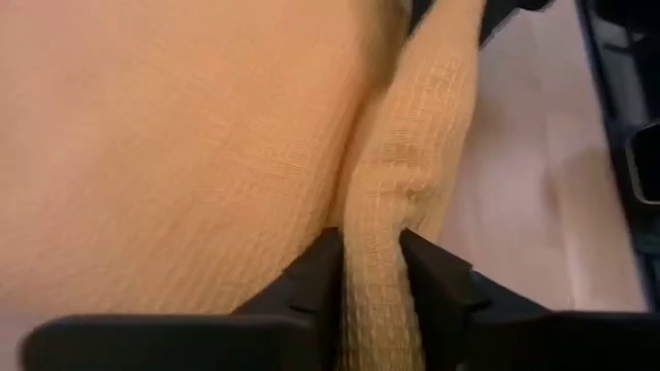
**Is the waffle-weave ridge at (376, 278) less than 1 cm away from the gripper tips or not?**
no

